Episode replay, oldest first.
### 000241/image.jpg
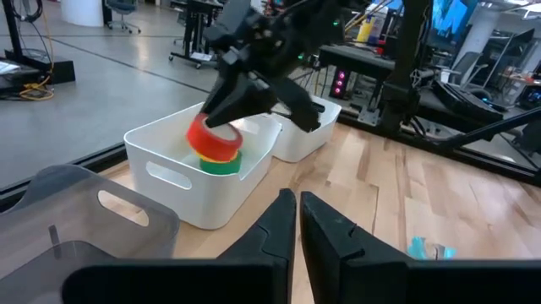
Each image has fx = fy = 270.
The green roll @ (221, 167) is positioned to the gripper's left.
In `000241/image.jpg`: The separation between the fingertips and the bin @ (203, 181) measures 0.191 m.
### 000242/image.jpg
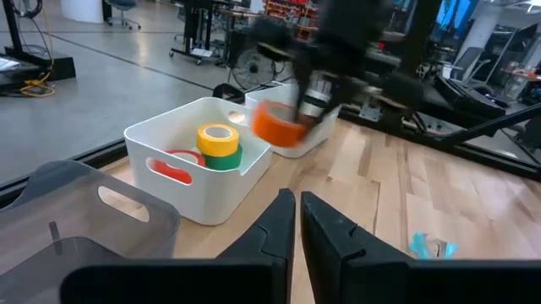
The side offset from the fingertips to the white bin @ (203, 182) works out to 0.083 m left.
